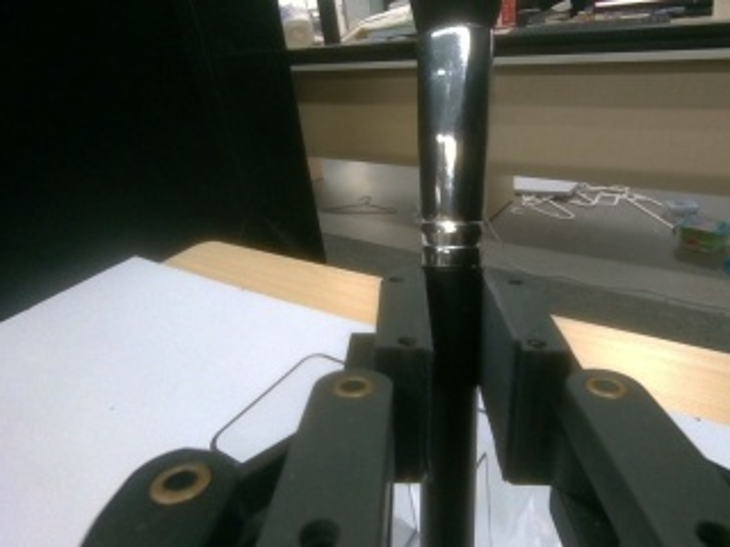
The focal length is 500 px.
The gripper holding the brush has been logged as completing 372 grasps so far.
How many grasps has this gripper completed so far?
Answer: It has completed 372 grasps so far.
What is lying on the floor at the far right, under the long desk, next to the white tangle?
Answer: A small greenish container
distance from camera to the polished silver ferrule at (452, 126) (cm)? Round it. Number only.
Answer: 9
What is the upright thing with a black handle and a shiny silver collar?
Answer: It looks like a makeup brush held between the gripper's jaws.
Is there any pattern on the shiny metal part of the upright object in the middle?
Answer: Yes, it has ring-shaped grooves running around its lower end.
